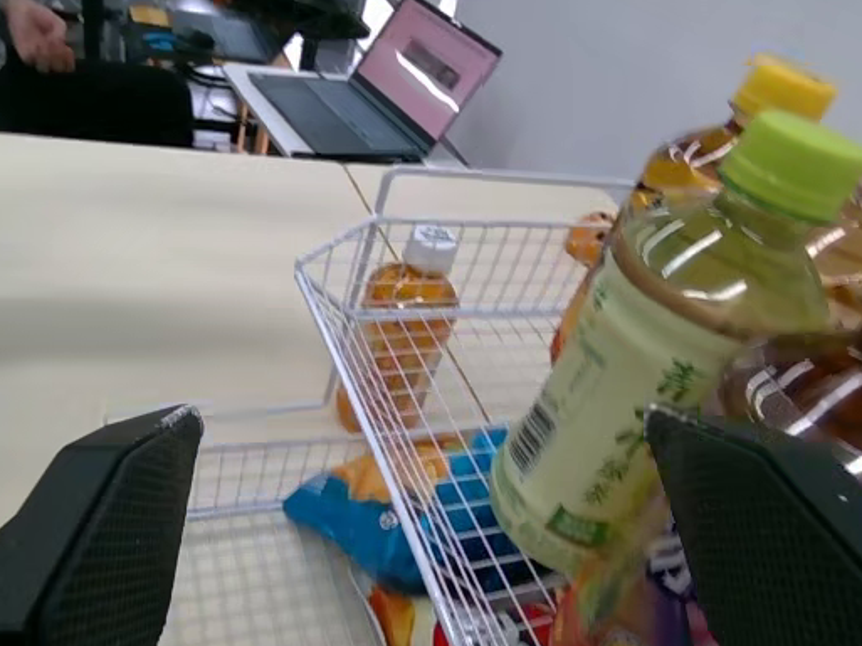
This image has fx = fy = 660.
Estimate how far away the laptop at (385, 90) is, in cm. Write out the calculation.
True size ≈ 37.7 cm
Opposite edges: (301, 135), (483, 40)
Apparent size = √((483 − 301)² + (135 − 40)²) = 205 px
Distance from the camera = focal length × true size / apparent size = 660 × 37.7 / 205 = 121.4 cm
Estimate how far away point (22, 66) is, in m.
1.125
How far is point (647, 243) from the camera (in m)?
0.188
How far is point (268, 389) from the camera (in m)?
0.480
